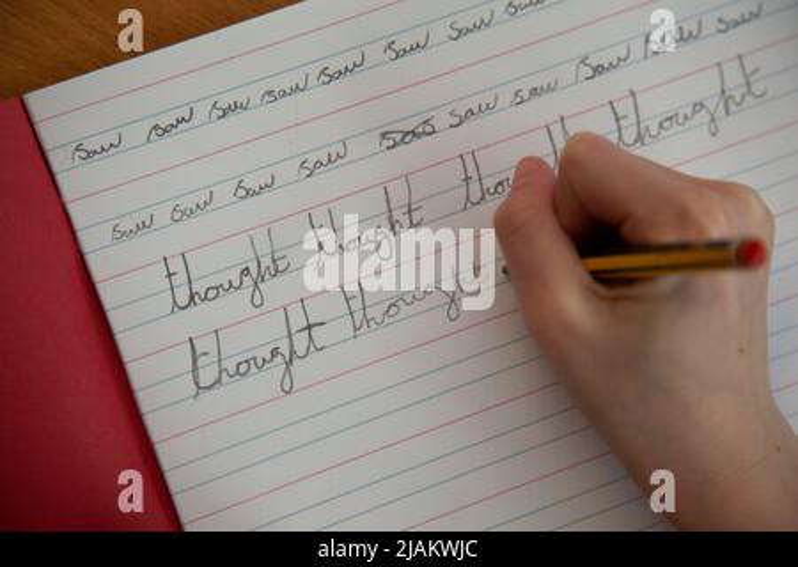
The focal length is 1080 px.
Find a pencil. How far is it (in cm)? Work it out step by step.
Pixel: (676, 259)
Edges: (506, 273), (765, 252)
Apparent size = sqrt((765 - 506)^2 + (273 - 252)^2) = 260 px
Physical size: about 7.8 cm
Depth = focal length * physical size / apparent size = 1080 * 7.8 / 260 = 32.4 cm
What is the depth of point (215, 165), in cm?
41.7
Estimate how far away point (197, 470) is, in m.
0.413
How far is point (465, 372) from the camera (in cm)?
41.7
